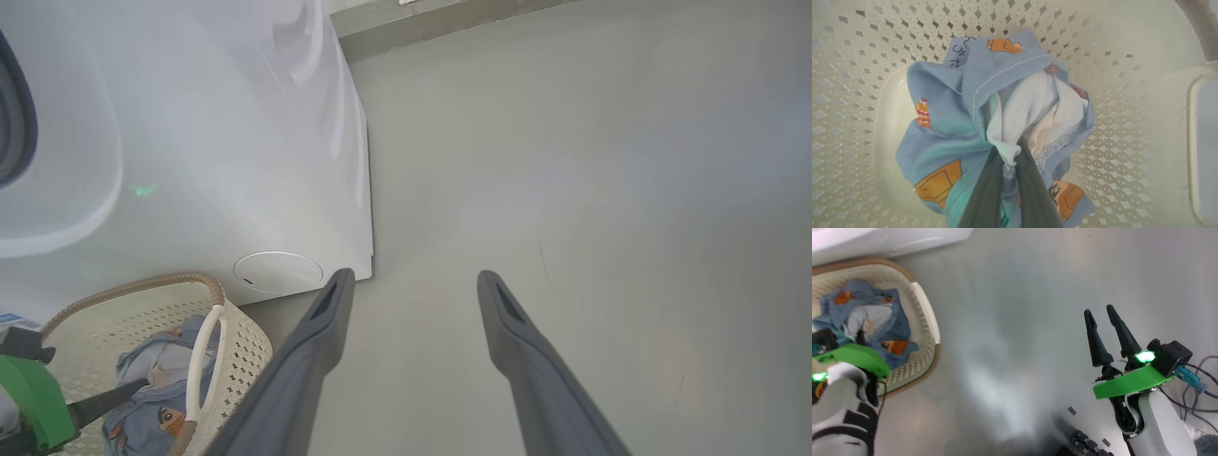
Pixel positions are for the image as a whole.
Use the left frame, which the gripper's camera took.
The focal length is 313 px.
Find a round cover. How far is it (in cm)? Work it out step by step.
Location: (278, 273)
Opposite edges: (233, 273), (323, 273)
Size in the image = 323 - 233 = 90 px
Real size ≈ 10.7 cm
Distance = focal length × real size / size in the image = 313 × 10.7 / 90 = 37.2 cm
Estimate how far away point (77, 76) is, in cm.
20.0
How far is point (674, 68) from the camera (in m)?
0.534
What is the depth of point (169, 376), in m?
0.342
